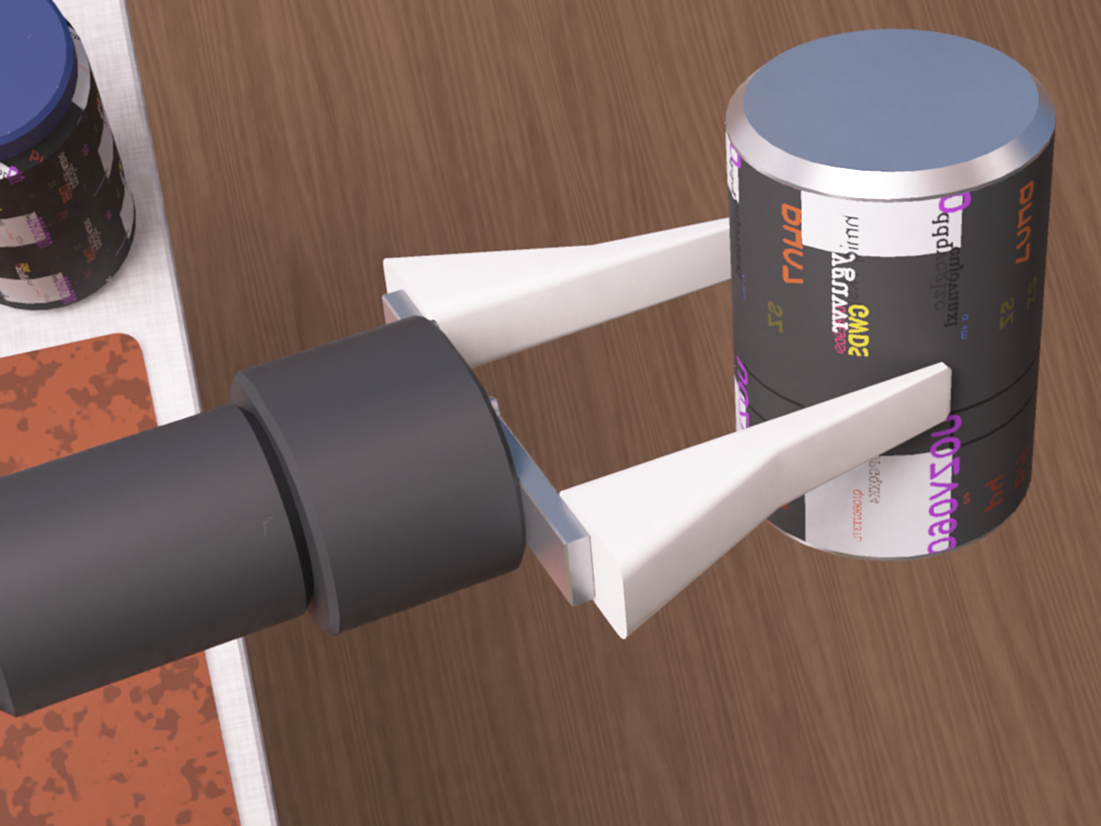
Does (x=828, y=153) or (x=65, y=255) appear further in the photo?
(x=65, y=255)

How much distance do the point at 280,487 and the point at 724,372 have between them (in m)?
1.326

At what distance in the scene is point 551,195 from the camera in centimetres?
180.5

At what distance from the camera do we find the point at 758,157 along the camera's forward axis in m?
0.476

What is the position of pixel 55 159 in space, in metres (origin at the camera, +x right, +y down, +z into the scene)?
(-0.173, -0.089, 0.754)

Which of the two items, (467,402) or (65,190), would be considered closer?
(467,402)

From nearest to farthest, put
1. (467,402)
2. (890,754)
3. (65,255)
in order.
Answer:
(467,402), (65,255), (890,754)

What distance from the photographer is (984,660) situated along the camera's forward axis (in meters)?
1.698

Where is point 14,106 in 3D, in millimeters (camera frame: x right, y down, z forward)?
(-182, -104, 732)

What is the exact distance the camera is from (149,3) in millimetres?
1842

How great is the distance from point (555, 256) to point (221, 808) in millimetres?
356

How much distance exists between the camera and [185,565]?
0.445 meters

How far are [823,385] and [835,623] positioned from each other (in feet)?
4.029

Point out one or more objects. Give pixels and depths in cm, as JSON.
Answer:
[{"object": "can", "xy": [894, 272], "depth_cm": 47.2}]

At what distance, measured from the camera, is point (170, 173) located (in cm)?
179.4

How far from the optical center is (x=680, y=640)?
169.1cm

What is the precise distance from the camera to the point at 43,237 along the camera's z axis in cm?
79.9

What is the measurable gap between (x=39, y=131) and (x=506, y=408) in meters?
1.019
